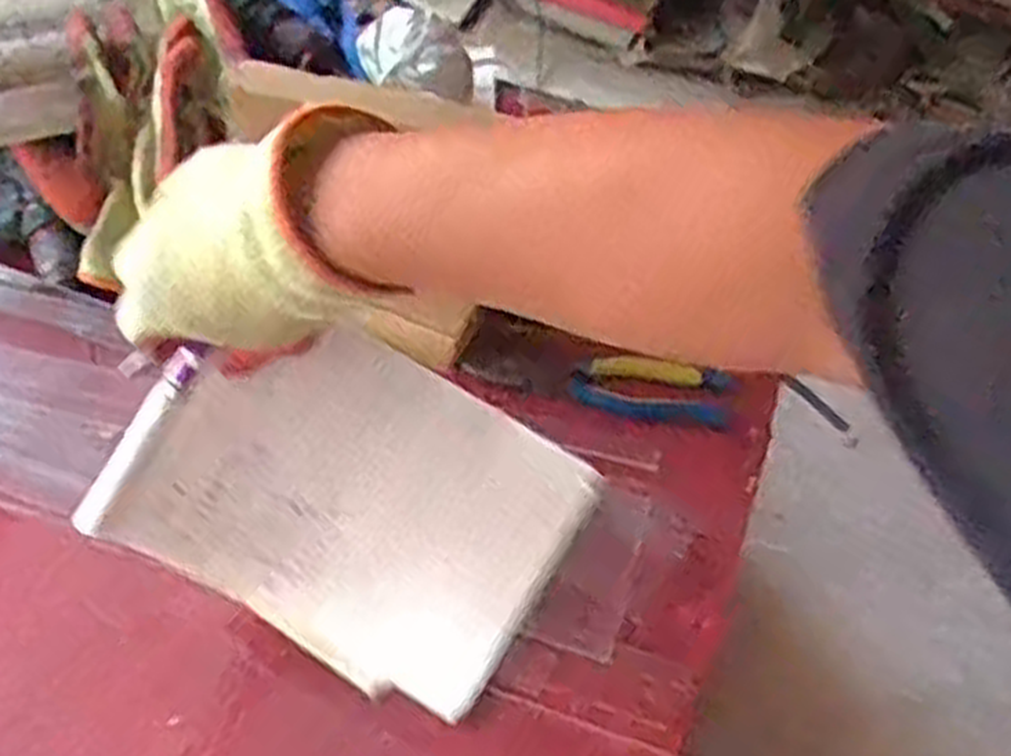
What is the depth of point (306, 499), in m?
0.642
